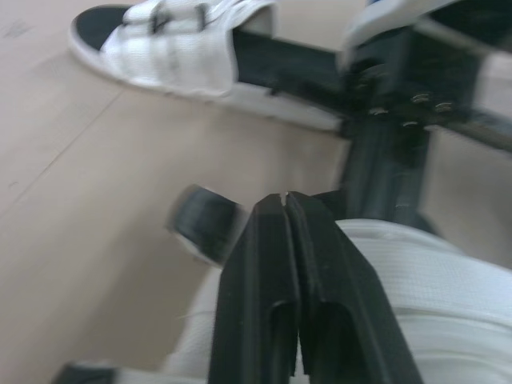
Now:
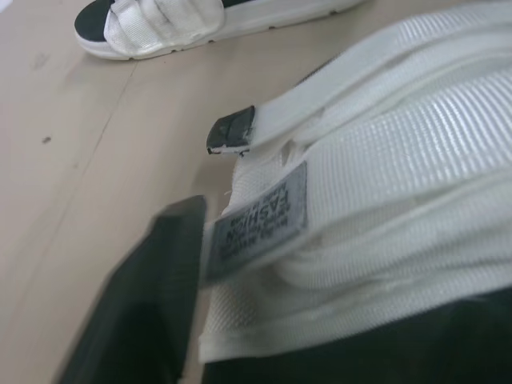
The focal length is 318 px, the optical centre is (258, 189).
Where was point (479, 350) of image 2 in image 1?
out of view
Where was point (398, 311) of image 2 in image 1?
out of view
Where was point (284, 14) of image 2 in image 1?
[285, 113]
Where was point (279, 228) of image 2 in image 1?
out of view
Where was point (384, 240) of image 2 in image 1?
out of view
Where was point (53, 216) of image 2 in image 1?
out of view
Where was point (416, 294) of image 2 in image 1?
out of view
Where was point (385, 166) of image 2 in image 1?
out of view
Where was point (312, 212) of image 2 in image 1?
out of view
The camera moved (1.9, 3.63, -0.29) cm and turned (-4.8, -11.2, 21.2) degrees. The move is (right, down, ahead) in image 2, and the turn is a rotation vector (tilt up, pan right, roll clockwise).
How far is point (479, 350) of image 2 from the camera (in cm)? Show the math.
Match in image 1: out of view, so can't triangulate
Depth by eye ≈ 5.7 cm
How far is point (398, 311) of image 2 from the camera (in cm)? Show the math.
Match in image 1: out of view, so can't triangulate
Depth by eye ≈ 6.0 cm
